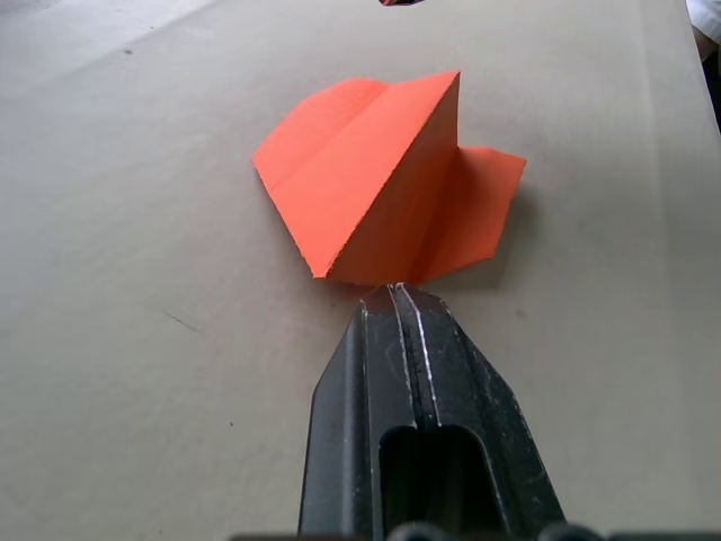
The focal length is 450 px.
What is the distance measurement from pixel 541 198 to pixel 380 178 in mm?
113

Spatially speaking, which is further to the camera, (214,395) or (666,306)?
(666,306)

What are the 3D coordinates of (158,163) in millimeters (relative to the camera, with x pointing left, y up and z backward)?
(80, 41, -174)

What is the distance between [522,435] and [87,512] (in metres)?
0.104

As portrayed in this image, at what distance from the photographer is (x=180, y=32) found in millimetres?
231

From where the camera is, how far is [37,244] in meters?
0.142

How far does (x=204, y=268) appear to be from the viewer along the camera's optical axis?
151 millimetres

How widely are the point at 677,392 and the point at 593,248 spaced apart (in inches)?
2.65

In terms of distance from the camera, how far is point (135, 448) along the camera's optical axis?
11.5cm

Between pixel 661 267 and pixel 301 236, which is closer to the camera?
pixel 301 236

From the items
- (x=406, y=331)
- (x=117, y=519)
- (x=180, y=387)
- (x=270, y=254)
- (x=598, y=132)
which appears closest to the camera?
(x=406, y=331)

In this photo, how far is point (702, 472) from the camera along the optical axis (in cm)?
14.4

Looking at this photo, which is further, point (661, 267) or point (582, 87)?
point (582, 87)

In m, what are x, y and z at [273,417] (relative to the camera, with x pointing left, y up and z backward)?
(0.025, -0.043, -0.128)

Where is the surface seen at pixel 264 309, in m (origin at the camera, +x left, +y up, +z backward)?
(0.032, -0.014, -0.147)

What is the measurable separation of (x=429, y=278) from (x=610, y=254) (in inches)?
3.87

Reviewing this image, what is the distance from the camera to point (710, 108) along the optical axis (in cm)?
31.7

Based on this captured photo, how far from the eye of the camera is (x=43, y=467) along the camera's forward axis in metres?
0.107

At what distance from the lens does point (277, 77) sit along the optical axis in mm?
226

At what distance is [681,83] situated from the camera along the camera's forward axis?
0.336m

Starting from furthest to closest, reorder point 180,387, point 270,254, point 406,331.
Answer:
point 270,254 > point 180,387 > point 406,331

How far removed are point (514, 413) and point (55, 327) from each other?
0.129m
